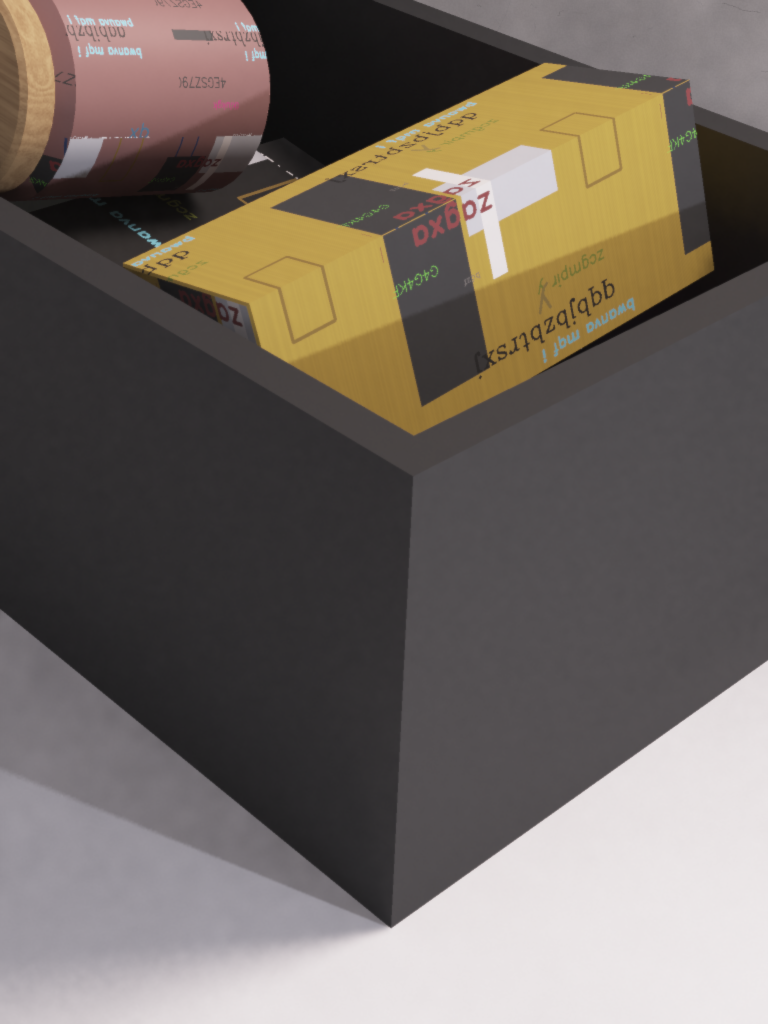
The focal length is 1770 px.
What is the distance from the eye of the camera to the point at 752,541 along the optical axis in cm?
61.4

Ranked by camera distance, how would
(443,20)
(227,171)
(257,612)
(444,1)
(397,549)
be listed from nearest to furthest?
(397,549), (257,612), (227,171), (443,20), (444,1)

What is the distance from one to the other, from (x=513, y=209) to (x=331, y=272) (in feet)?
0.247

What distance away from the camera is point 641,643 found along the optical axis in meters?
0.588

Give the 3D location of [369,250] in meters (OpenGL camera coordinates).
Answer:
(-0.004, 0.081, -0.545)

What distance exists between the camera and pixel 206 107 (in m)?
0.664

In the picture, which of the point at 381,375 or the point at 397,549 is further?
the point at 381,375

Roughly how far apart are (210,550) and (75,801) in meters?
0.111

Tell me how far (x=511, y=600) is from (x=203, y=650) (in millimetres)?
113

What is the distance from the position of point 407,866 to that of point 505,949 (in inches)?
1.60

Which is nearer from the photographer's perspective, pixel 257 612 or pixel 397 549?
pixel 397 549

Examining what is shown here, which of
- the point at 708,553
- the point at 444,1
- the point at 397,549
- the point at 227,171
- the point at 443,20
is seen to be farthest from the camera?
the point at 444,1

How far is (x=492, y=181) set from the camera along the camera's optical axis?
0.569m

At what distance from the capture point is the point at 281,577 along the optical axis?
1.712ft

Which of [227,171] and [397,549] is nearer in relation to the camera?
[397,549]

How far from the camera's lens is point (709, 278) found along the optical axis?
681 millimetres

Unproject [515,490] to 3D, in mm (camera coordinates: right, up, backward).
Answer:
(37, 6, -493)

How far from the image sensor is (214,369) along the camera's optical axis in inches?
19.91

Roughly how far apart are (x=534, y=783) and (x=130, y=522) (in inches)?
6.19

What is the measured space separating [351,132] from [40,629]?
283 millimetres

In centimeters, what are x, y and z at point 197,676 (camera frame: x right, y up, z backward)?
(-6.2, -5.4, -58.3)

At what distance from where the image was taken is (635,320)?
0.718m

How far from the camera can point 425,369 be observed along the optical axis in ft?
1.879
